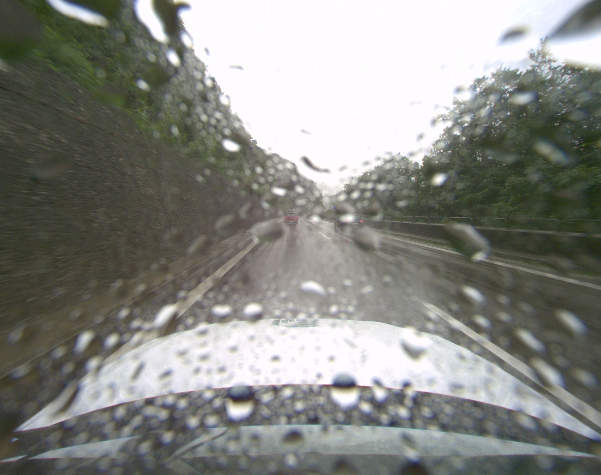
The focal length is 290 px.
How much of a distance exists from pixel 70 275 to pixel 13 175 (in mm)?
1561

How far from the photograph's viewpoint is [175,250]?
26.8 ft

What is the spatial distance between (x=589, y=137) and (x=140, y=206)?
32.3 m

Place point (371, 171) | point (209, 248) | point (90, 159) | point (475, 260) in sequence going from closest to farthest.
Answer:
point (90, 159)
point (475, 260)
point (209, 248)
point (371, 171)

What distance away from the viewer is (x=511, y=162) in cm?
2955

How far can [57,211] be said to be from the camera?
14.2ft

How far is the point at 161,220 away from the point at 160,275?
6.86ft

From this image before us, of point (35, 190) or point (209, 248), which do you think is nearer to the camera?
point (35, 190)

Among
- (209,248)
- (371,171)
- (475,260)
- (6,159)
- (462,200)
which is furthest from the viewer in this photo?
(371,171)

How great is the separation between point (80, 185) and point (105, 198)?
645mm

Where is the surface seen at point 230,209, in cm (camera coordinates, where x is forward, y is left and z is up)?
(1759, 439, 178)

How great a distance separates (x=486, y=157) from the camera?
109ft

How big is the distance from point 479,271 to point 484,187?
30305 mm

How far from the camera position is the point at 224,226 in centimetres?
1464

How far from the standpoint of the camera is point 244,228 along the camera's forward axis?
19.7 m

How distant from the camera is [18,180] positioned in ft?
12.4

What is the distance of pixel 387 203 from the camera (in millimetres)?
68914

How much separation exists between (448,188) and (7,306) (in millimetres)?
42513

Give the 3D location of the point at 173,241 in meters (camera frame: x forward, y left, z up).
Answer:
(8.24, 3.70, -0.09)

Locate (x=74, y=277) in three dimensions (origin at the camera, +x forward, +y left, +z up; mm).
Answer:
(4346, 3469, -597)

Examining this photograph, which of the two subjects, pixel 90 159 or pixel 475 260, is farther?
pixel 475 260

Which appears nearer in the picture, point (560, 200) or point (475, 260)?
point (475, 260)

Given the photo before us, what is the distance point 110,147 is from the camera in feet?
20.5
